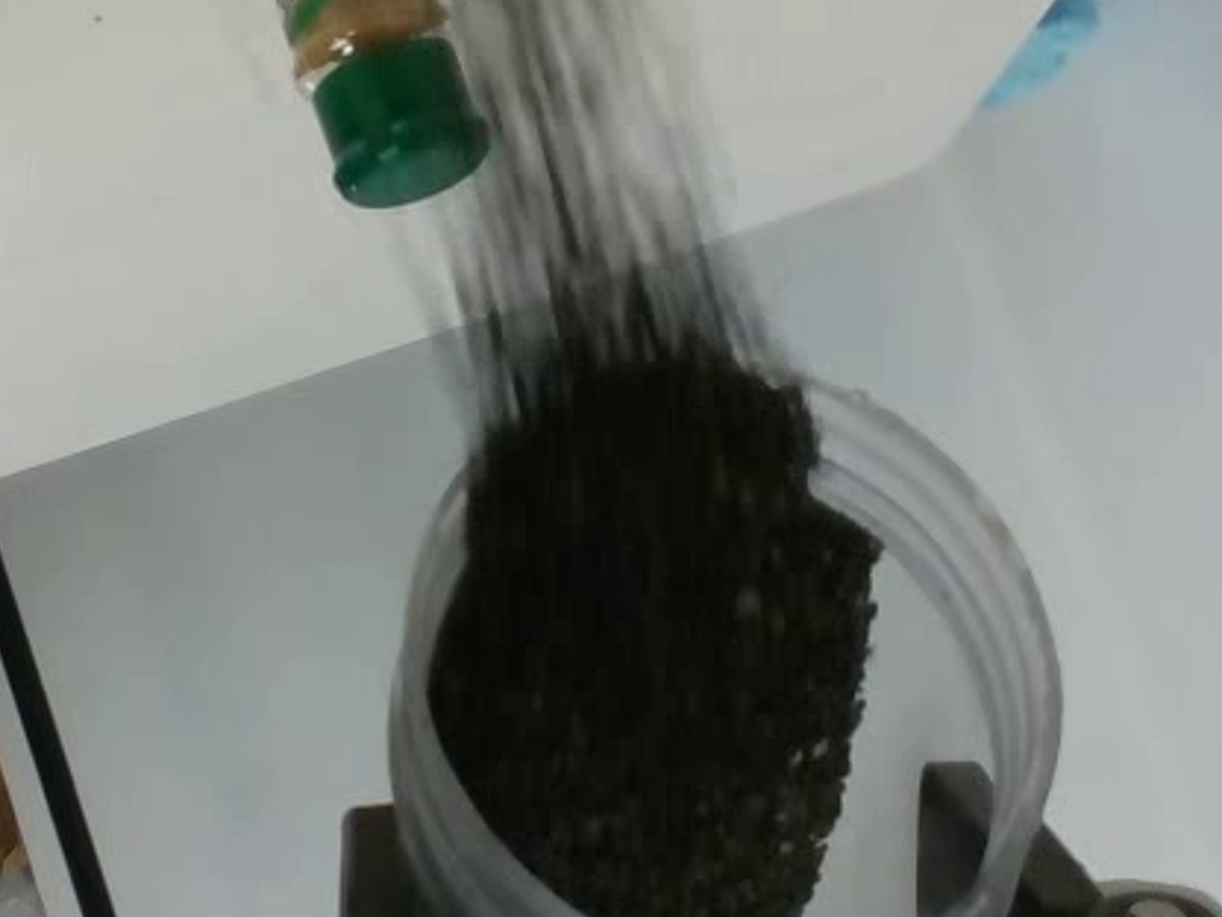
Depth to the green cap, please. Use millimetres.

379

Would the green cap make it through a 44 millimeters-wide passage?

yes

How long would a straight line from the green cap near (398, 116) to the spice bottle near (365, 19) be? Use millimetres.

23

